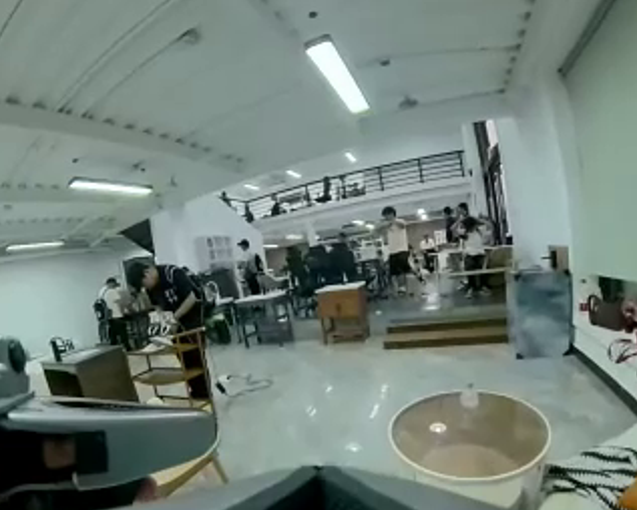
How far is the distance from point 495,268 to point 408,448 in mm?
3725

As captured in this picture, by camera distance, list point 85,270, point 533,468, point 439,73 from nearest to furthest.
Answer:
point 533,468 < point 439,73 < point 85,270

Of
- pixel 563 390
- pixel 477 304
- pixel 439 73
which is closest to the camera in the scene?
pixel 563 390

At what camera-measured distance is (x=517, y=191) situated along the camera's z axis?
3.641 metres

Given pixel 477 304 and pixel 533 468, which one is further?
pixel 477 304

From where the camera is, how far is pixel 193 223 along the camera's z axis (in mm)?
5222

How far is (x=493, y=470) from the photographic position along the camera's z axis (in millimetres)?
922

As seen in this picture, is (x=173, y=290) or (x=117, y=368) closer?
(x=117, y=368)

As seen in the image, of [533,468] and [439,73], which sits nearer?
[533,468]

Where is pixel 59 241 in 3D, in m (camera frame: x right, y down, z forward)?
(-4.707, -0.419, 4.662)

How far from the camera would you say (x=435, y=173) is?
596.3 centimetres

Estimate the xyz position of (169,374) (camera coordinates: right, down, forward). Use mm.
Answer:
(-1237, 945, 2224)

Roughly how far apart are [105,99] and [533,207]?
4403 millimetres

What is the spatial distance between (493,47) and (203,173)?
3937 millimetres

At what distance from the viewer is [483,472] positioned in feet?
3.038

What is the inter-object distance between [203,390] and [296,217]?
386.4 centimetres

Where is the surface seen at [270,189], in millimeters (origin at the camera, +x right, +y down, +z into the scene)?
(-943, -1296, 5999)

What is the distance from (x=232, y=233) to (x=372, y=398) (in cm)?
433.3

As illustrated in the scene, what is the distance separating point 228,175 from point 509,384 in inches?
180.47

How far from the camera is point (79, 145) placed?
2.764 metres

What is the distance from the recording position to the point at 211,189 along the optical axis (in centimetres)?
519.8

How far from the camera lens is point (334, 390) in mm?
2445

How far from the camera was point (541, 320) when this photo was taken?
7.519 feet
